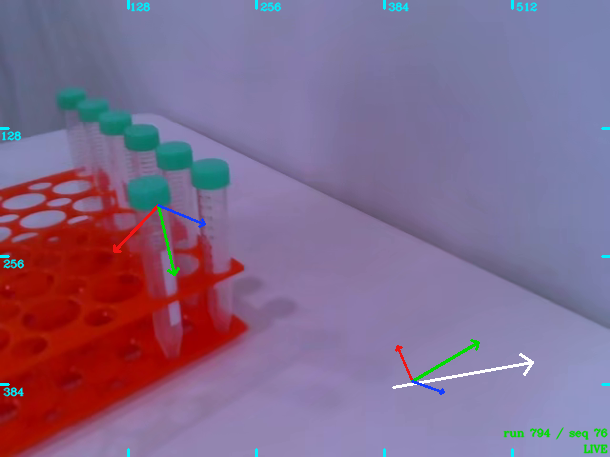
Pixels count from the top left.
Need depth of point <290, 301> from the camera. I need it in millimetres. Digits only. 426
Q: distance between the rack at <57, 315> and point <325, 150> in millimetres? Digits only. 320
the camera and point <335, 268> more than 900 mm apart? No
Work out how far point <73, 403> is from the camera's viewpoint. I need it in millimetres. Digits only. 326
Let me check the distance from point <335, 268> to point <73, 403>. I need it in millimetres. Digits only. 217
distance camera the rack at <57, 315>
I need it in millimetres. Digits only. 330
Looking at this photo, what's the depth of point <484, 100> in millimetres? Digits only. 432
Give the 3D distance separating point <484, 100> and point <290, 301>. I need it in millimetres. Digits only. 208
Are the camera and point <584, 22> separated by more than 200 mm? Yes
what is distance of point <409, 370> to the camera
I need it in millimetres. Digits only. 368
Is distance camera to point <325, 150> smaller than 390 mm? No
